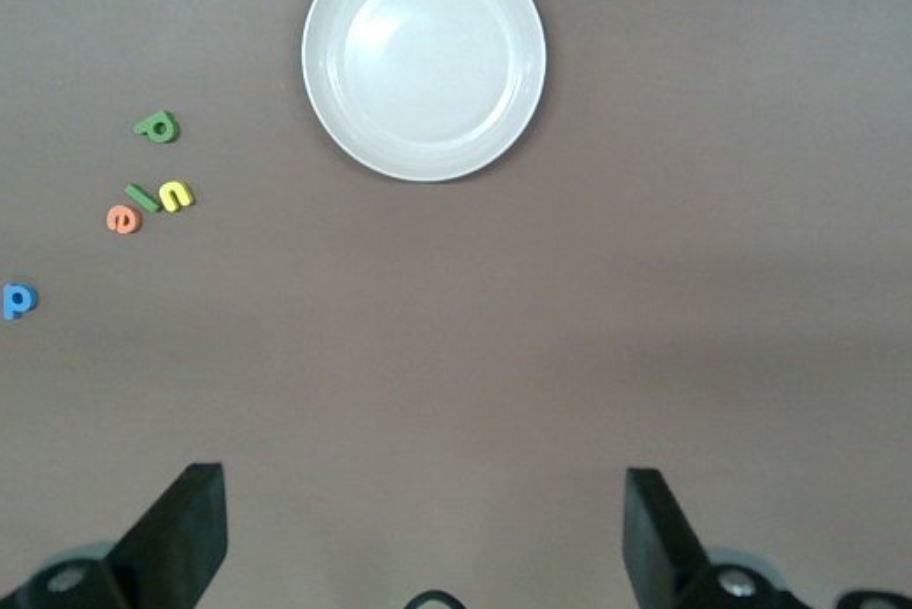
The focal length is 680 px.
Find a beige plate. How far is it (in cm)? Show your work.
Pixel: (423, 55)
Edges: (300, 57), (548, 57)
Apparent span = 548 - 300 = 248 px
True span ~ 20.3 cm
Depth = focal length * true span / apparent span = 680 * 20.3 / 248 = 55.7 cm
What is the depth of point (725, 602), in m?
0.100
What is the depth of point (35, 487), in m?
0.663
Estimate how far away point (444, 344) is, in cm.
62.7
